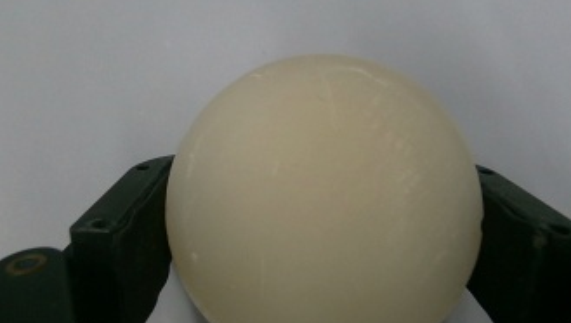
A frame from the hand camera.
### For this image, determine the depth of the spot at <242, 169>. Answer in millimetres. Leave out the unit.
70

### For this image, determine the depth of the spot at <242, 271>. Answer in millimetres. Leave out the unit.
69

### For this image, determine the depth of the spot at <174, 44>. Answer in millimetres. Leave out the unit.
115

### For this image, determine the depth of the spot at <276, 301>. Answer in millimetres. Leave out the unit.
68

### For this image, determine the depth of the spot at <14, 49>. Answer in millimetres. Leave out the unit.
113

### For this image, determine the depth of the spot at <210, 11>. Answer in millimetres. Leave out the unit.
117

